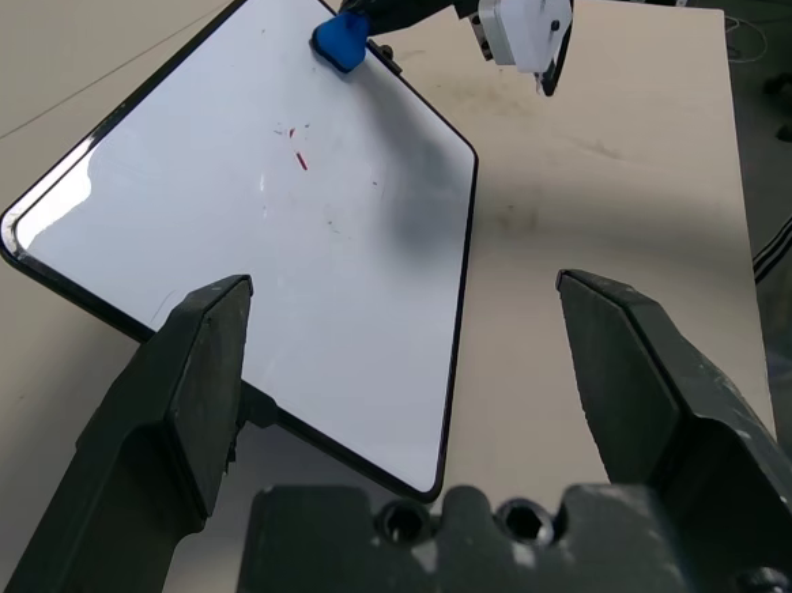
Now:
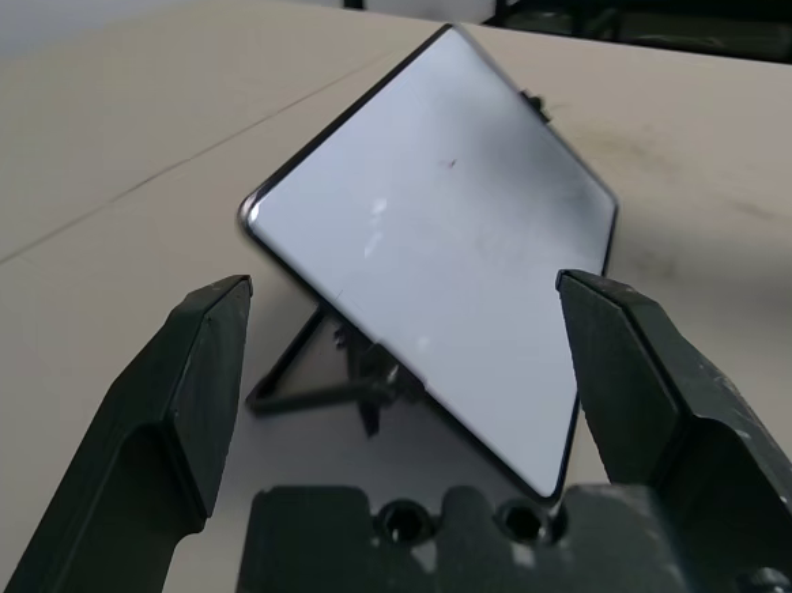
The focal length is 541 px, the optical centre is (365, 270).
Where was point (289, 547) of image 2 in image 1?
on the gripper
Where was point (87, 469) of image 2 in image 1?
on the gripper
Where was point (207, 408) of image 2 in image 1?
on the gripper
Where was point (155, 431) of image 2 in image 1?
on the gripper
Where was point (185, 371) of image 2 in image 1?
on the gripper
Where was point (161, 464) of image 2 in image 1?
on the gripper
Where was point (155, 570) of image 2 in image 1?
on the gripper
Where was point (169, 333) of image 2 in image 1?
on the gripper
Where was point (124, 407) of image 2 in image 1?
on the gripper
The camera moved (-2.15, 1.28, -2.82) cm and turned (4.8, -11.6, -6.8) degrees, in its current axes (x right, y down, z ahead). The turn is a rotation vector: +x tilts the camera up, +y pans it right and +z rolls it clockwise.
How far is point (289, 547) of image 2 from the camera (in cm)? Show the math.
Match in image 1: it moves with the camera, so can't triangulate
Depth by eye ≈ 5.7 cm
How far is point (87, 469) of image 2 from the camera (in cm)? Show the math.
Match in image 1: it moves with the camera, so can't triangulate
Depth by eye ≈ 6.9 cm
